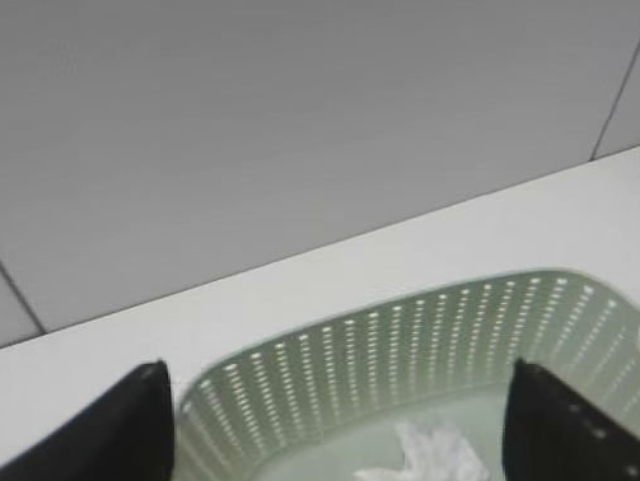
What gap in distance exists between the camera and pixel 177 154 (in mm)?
400

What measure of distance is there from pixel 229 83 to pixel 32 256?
0.585 feet

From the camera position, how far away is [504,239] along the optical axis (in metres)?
0.45

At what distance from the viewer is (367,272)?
43.6 cm

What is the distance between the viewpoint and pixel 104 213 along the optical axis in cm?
41.5

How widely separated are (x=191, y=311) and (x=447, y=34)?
0.812 ft

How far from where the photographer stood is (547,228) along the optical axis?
0.45 m

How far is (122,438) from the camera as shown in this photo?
0.312 ft

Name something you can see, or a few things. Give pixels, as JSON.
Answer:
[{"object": "basket", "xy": [336, 364]}]

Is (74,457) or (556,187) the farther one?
(556,187)

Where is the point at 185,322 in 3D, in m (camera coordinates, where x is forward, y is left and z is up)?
(0.416, 0.089, -0.054)

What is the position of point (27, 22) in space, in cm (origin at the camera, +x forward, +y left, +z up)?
(31.6, 14.6, 10.9)

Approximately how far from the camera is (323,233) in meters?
0.49

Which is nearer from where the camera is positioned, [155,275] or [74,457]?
[74,457]

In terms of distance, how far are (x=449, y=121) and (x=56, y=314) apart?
12.37 inches

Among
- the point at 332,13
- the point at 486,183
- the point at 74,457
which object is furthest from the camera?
the point at 486,183

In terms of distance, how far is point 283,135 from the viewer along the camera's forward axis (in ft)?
1.37

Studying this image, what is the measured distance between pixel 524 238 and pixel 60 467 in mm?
405
